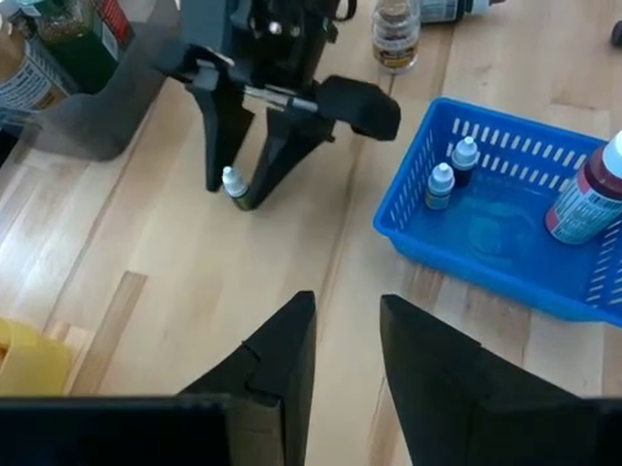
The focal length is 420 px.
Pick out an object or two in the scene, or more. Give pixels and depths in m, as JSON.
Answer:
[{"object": "blue tray", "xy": [500, 280], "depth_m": 0.240}]

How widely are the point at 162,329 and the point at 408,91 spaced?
0.290 meters

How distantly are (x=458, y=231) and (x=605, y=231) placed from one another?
3.82 inches

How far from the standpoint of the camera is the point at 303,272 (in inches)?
12.65

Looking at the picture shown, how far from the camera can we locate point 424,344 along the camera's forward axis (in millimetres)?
76

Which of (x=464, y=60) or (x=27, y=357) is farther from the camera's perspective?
(x=464, y=60)

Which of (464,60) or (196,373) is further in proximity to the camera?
(464,60)

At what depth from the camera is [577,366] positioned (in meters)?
0.267

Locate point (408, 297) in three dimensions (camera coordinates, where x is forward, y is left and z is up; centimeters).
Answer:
(30.2, -7.0, -4.6)

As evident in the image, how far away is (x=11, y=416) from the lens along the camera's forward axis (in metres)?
0.035

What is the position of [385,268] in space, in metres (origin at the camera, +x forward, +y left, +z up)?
(0.312, -0.055, -0.027)

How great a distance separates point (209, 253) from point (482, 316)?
0.212 metres

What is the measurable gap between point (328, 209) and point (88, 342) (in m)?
0.216

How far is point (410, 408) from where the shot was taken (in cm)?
8.3

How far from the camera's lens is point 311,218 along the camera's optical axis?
1.112 feet

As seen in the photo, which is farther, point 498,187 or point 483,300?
point 498,187

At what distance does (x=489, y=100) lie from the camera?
35.9 centimetres

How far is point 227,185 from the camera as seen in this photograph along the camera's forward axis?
32.0 centimetres
